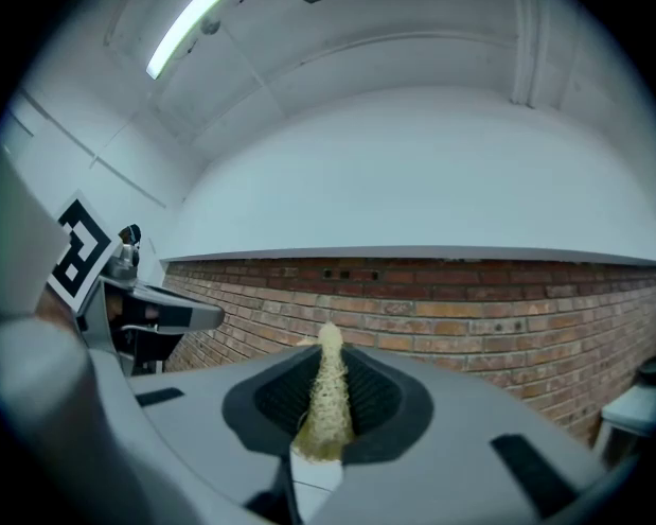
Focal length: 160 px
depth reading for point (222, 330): 78 centimetres
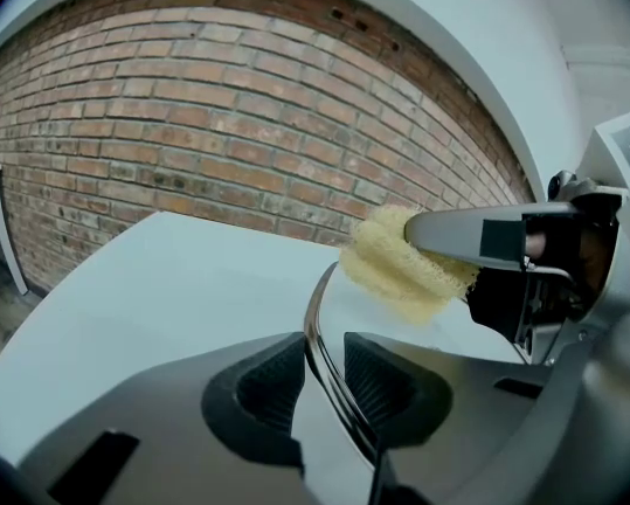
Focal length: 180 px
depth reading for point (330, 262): 36 centimetres
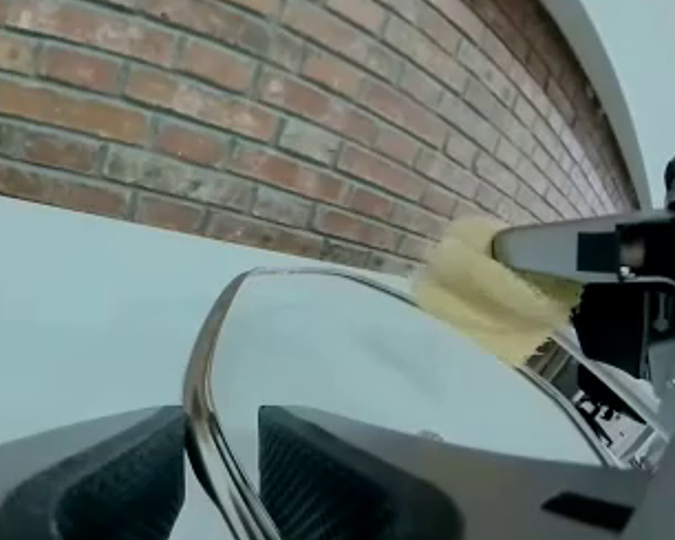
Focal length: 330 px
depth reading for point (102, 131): 34 centimetres
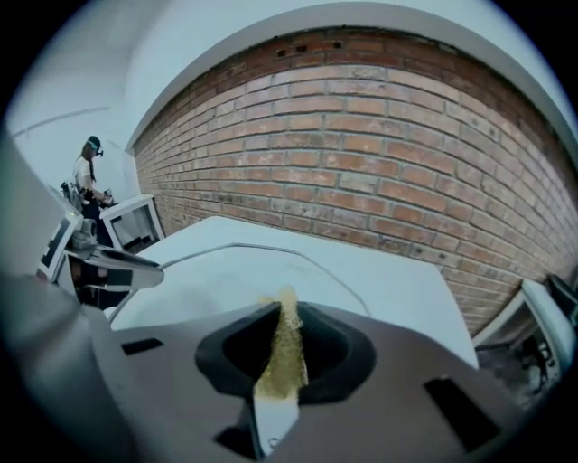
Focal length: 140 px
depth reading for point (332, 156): 37 centimetres
